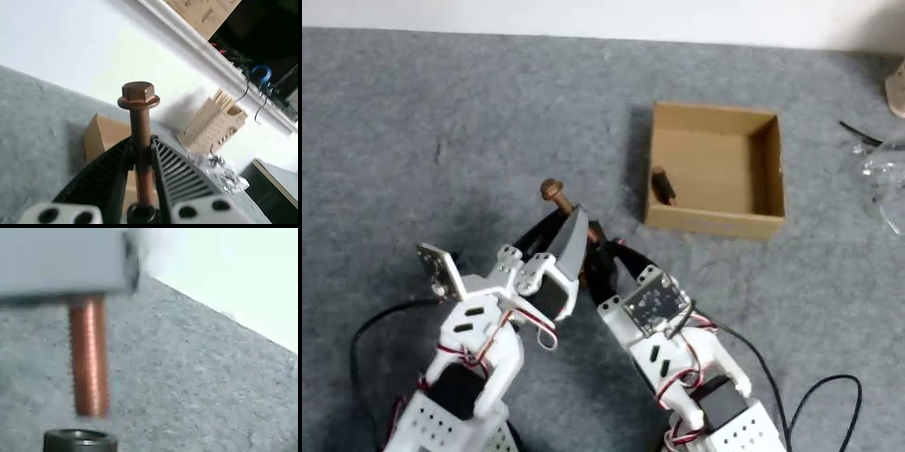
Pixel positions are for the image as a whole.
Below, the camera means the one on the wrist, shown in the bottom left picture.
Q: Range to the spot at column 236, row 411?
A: 34.5 centimeters
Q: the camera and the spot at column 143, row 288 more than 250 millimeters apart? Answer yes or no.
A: yes
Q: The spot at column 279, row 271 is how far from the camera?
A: 43.2 centimeters
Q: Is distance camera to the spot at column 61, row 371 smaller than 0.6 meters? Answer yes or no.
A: yes
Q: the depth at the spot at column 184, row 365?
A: 37.5 centimeters
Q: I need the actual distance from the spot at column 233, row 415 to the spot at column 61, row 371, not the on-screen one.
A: 12.8 centimeters
